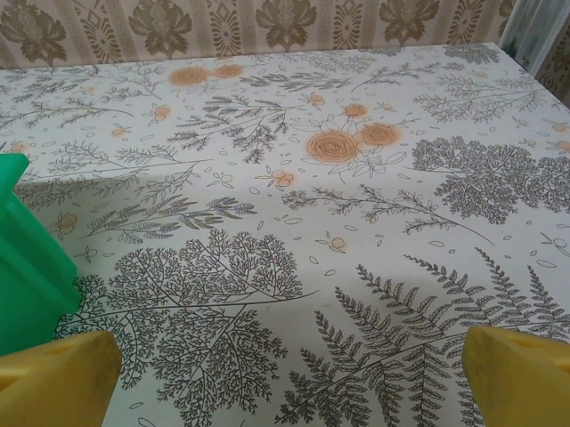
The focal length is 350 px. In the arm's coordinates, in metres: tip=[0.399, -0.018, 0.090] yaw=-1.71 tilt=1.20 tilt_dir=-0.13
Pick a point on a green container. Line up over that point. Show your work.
Green container: at (38, 293)
Going straight down, the gripper lands at: (296, 417)
Offset right in the picture ≈ -0.114 m
Offset up in the picture ≈ 0.045 m
Picture right, in the arm's axes = (cos(yaw), sin(yaw)) = (cos(-1.71), sin(-1.71)) = (-0.139, -0.990)
Picture up, in the arm's axes = (-sin(yaw), cos(yaw)) = (0.990, -0.139)
Move = offset right × picture right + offset up × picture up = -0.114 × (-0.139, -0.990) + 0.045 × (0.990, -0.139) = (0.060, 0.107) m
New position = tip + move = (0.399, -0.018) + (0.060, 0.107) = (0.459, 0.089) m
Distance to move = √(0.060² + 0.107²) = 0.123 m
Already lined up (within 0.02 m)? 0.123 ≥ 0.02, so no
